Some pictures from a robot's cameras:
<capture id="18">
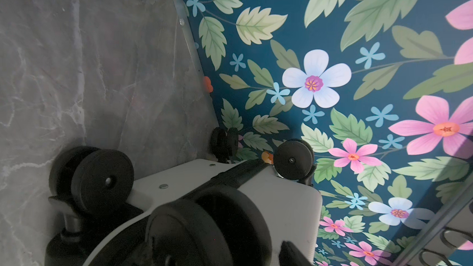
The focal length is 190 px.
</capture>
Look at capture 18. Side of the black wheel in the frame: left.
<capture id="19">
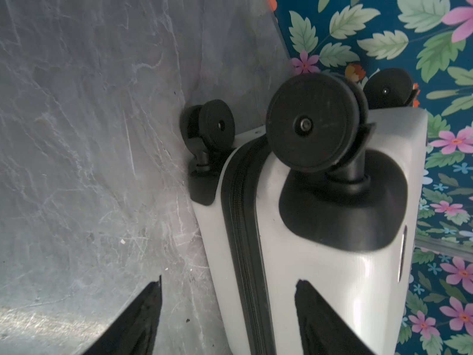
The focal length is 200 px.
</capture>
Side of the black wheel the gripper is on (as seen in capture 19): left
